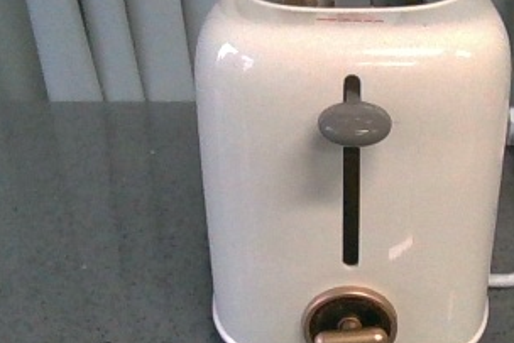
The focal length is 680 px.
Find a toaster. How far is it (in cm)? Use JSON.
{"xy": [355, 112], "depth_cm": 21.6}
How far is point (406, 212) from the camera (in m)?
0.25
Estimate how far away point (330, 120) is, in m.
0.21
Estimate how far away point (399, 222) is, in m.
0.25
